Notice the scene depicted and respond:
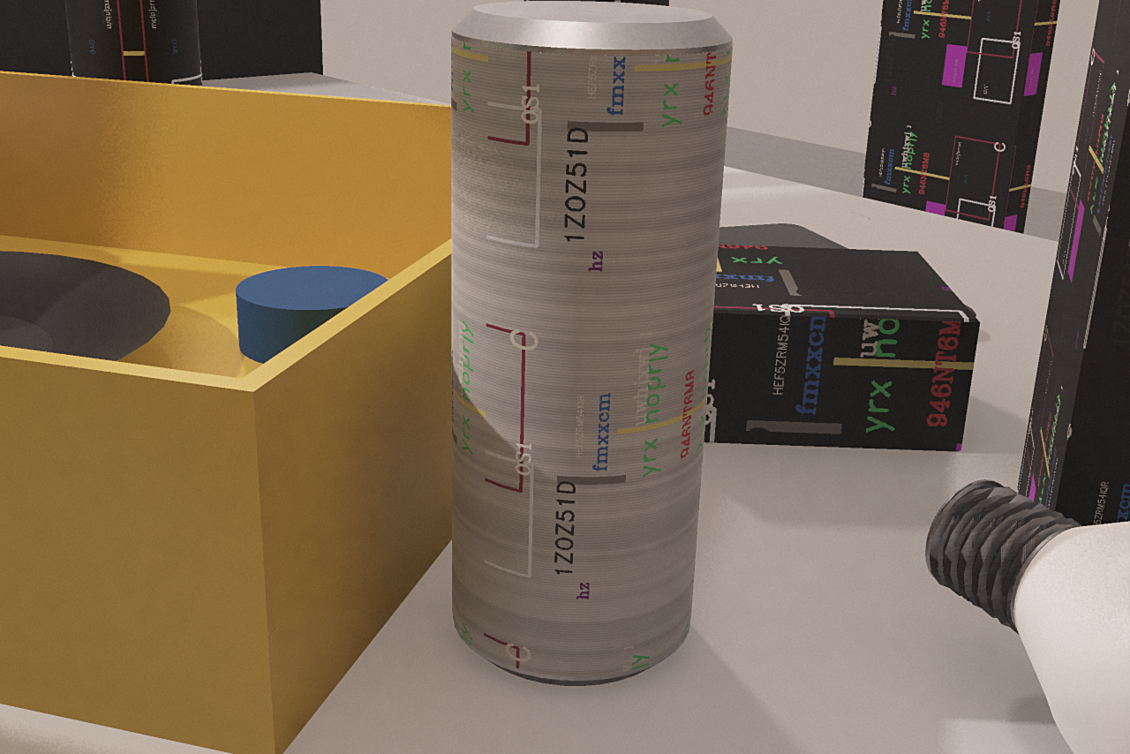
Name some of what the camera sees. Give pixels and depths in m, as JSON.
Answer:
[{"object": "box", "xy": [837, 350], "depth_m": 0.379}]

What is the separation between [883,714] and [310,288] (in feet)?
0.85

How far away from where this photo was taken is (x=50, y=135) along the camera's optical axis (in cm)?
55.5

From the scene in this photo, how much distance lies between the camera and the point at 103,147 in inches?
21.66

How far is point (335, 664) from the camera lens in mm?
265

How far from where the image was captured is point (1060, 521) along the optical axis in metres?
0.26

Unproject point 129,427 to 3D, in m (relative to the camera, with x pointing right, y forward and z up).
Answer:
(-0.076, 0.227, -0.009)

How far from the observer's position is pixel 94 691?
0.25m

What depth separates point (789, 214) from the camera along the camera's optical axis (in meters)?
0.68

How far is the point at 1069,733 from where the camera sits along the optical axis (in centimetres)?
23.0

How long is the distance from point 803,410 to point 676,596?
131 mm

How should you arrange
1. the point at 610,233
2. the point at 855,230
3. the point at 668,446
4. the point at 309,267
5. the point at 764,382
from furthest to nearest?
the point at 855,230, the point at 309,267, the point at 764,382, the point at 668,446, the point at 610,233

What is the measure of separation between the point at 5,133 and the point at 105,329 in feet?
0.60

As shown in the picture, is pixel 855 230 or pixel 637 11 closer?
pixel 637 11

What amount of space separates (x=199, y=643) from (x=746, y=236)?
1.327 feet

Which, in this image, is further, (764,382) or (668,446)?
(764,382)

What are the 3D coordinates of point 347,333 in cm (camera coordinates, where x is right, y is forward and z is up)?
(-4.2, 25.1, 0.8)

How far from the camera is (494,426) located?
9.88 inches
